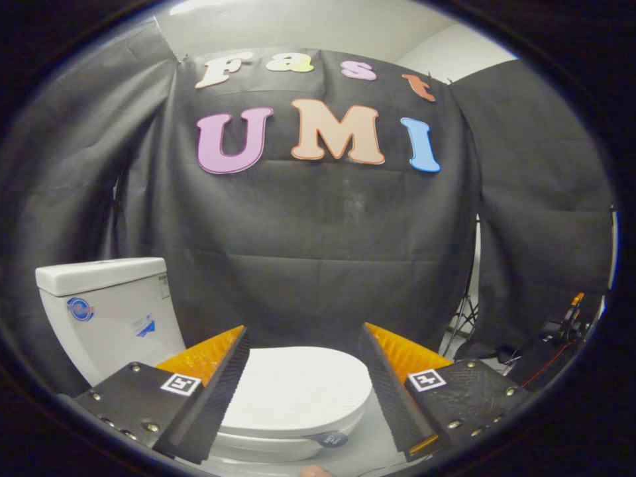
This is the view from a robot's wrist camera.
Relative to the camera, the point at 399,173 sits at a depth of 30.1 inches.
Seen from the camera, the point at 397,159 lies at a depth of 30.0 inches.
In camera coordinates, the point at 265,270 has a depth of 28.2 inches.
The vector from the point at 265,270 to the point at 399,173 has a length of 25.4 inches.
